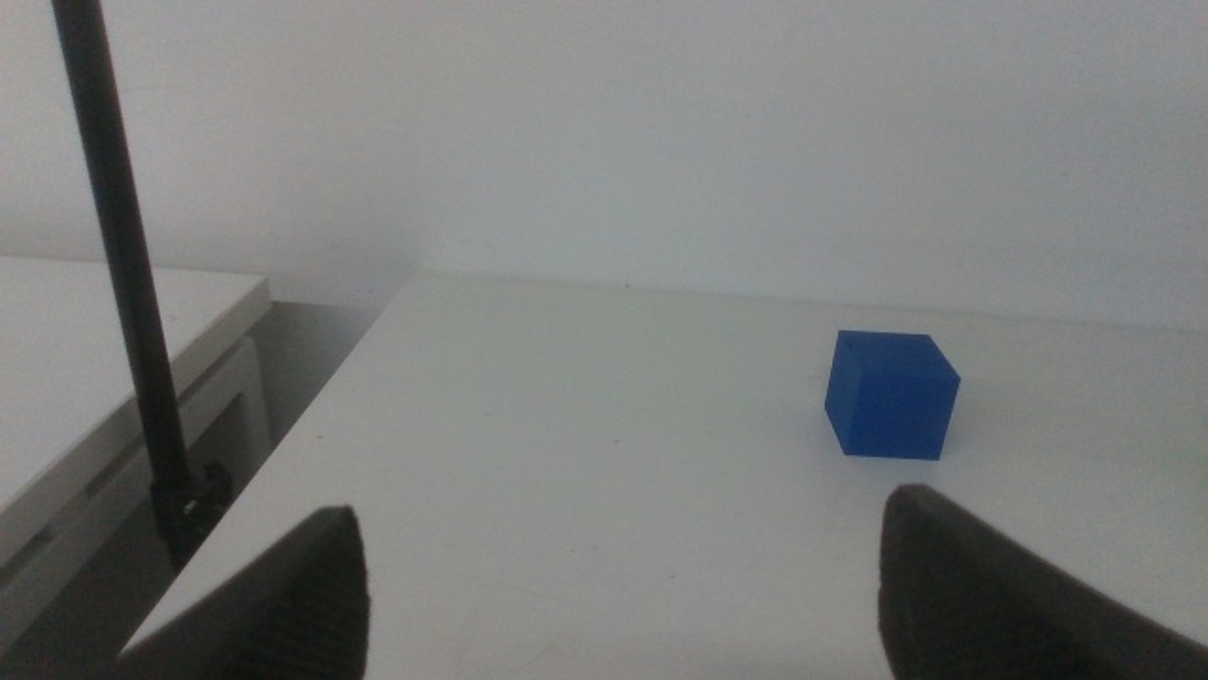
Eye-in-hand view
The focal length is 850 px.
How wide should I open the fingers to get around the blue cube, in inches?
=> 2.7 inches
